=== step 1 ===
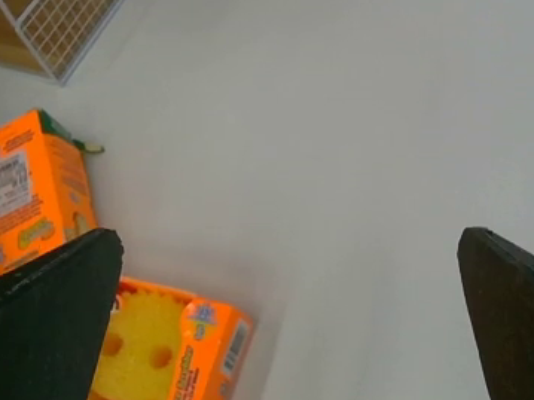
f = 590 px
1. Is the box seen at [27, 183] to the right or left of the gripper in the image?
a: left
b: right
a
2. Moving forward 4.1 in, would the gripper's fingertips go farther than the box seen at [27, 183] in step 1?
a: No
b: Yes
a
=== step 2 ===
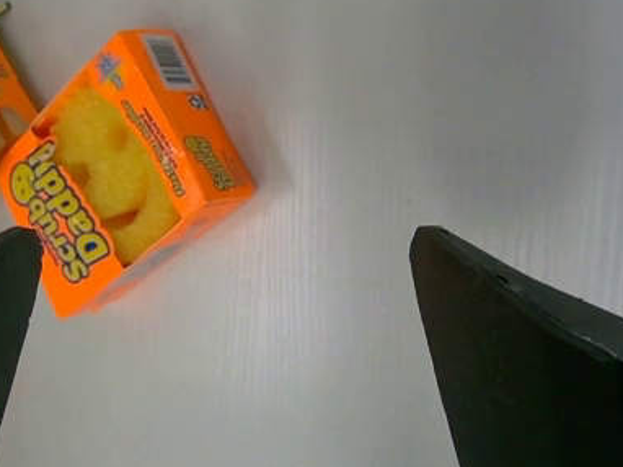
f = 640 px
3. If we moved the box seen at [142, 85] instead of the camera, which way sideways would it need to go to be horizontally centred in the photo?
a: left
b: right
b
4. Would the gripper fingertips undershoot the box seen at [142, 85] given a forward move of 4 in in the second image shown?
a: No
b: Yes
b
